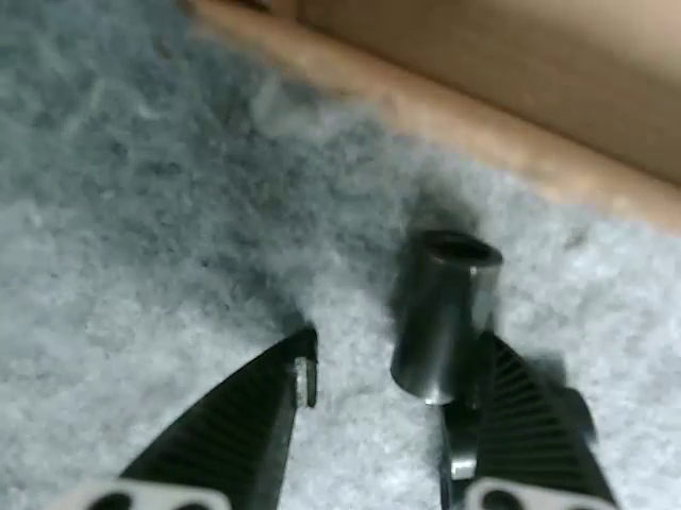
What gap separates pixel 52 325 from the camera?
0.118m

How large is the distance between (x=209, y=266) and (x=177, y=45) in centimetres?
4.7

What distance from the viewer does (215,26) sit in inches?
3.67

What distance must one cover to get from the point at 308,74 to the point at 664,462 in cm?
13.4

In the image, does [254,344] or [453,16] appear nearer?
[453,16]

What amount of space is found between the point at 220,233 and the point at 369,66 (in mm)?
48

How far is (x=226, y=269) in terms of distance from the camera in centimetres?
11.1

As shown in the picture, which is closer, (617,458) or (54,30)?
(54,30)

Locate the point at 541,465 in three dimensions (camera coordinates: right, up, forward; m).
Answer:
(0.032, -0.036, 0.083)

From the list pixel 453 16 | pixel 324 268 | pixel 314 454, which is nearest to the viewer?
pixel 453 16

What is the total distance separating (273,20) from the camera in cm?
9.2

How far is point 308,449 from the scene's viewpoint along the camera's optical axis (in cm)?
13.0

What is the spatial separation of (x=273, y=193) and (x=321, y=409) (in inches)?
2.29

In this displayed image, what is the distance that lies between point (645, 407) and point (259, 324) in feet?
0.325

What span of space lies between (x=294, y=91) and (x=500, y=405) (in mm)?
75

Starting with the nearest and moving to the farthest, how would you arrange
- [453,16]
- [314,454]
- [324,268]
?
[453,16], [324,268], [314,454]

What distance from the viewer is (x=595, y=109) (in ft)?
0.312

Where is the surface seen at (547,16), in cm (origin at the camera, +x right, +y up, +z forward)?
(3.6, 4.4, 8.9)

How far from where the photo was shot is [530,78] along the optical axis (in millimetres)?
94

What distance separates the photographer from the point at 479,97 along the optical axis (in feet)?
0.315

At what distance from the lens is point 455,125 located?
0.098 meters

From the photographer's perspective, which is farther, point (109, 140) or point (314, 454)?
point (314, 454)

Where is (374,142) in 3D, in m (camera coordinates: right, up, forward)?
(0.004, 0.024, 0.100)
